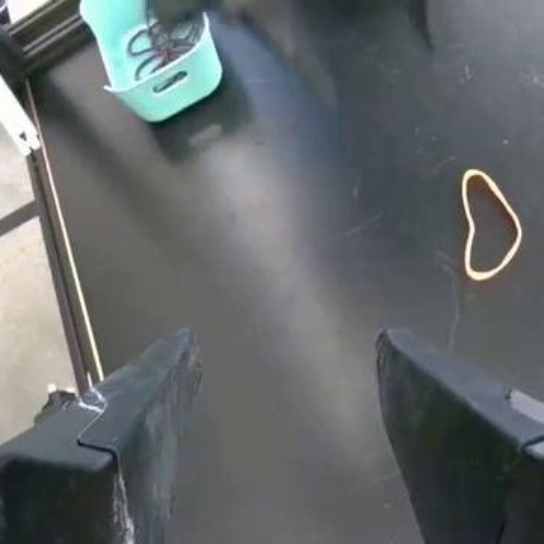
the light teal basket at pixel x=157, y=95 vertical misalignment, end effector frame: Up by 1.9 in
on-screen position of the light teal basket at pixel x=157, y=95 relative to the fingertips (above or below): Above
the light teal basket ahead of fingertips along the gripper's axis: 13.9 in
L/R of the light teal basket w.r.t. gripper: Left
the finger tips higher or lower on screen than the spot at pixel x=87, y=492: Higher
